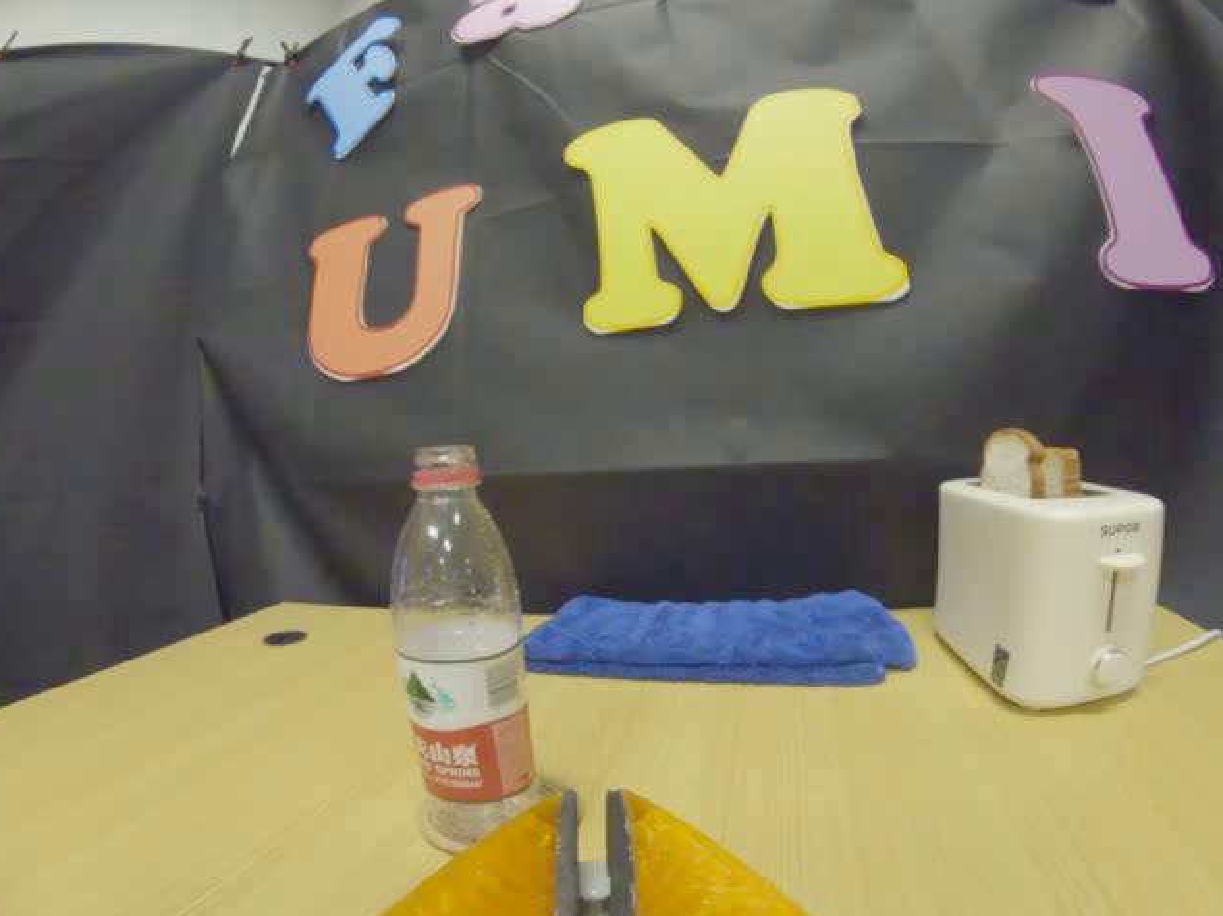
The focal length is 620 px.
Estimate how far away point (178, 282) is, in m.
0.957
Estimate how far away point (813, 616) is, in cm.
60.3
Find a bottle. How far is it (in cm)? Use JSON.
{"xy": [450, 587], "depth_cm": 27.1}
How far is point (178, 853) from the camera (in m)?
0.260
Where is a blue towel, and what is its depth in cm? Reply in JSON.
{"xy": [818, 639], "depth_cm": 54.7}
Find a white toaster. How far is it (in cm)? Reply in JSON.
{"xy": [1042, 558], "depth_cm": 33.9}
